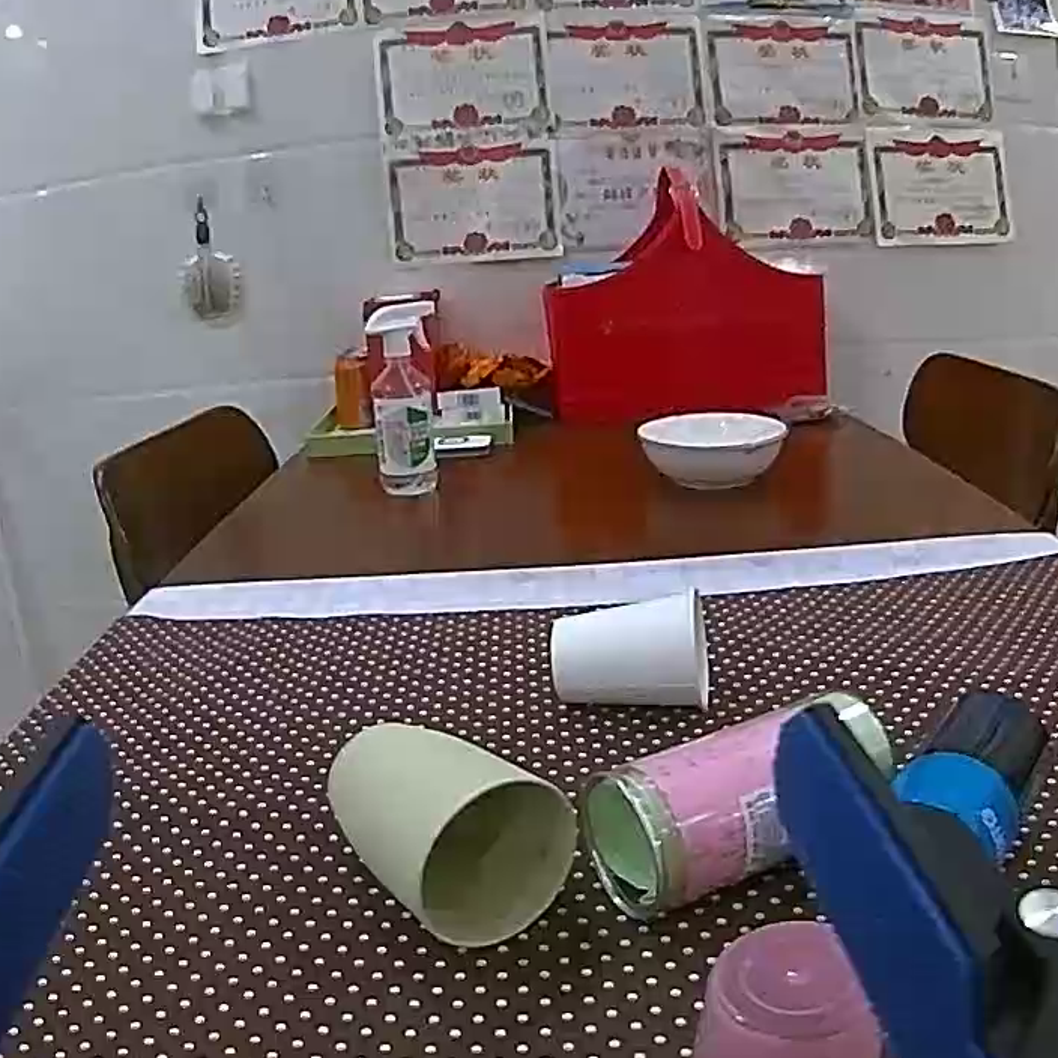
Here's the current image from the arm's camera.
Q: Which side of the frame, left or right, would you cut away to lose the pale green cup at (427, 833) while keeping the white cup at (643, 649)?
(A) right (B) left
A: B
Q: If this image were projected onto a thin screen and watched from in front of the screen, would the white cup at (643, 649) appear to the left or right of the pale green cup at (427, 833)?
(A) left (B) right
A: B
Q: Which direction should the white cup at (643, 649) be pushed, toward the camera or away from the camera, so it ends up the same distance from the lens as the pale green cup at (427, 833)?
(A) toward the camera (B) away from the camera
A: A
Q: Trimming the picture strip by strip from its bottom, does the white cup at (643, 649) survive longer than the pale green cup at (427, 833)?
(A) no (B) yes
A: B
